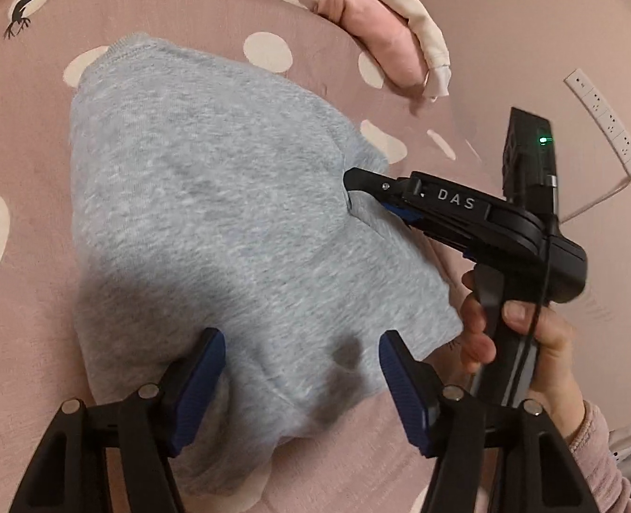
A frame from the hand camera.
Please determine how far apart pixel column 178, row 290 and the soft grey knit garment near column 221, row 236 are. 3.0 cm
Please determine how far apart pixel column 503, row 69 and pixel column 361, row 367 are. 110.2 cm
Please determine how far apart pixel column 278, row 409 and pixel column 260, row 331 are. 3.6 cm
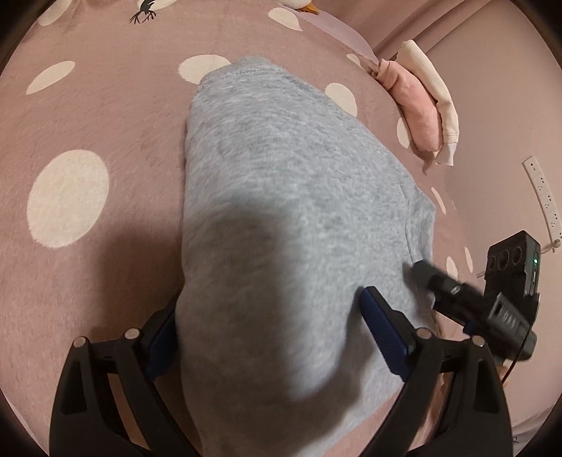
Please determine how far apart pixel column 256, row 298 and pixel column 178, row 73 are. 23.0 cm
Please determine how far apart pixel column 206, row 67 and pixel column 295, row 315 are. 25.2 cm
Please determine how far apart pixel column 412, row 316 and pixel column 155, row 217 are. 20.0 cm
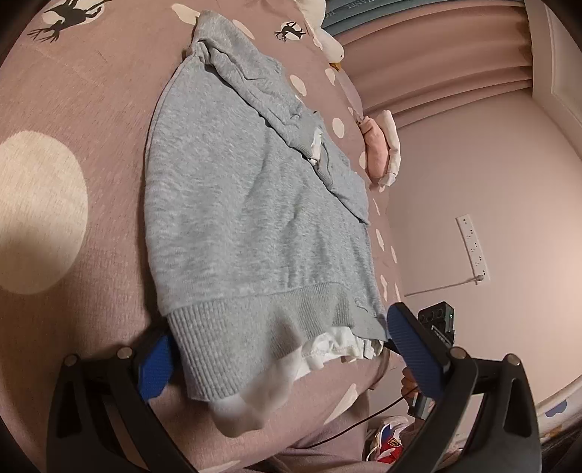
Please determine how far apart the grey sweatshirt near column 249, row 204 and pixel column 304, row 305 are. 9.1 cm
Please determine how far apart the small pink folded garment near column 375, row 148 and pixel column 263, row 260 are. 74.0 cm
Please determine how far apart pixel column 485, row 268 and pixel column 118, row 237 are. 138.8 cm
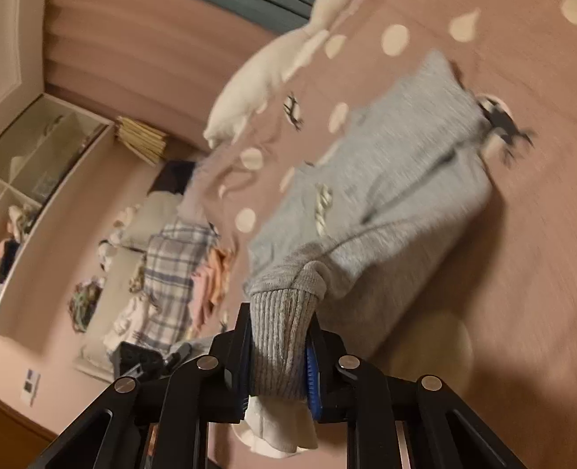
Please determine how far apart the white goose plush near column 276, row 61 and the sweatshirt near column 387, row 203 are. 71.6 cm
Please determine how far apart pixel column 125, row 323 and pixel column 214, row 94 are. 133.5 cm
Please determine how far apart pixel column 113, row 220 and pixel column 471, row 254 are. 191.8 cm
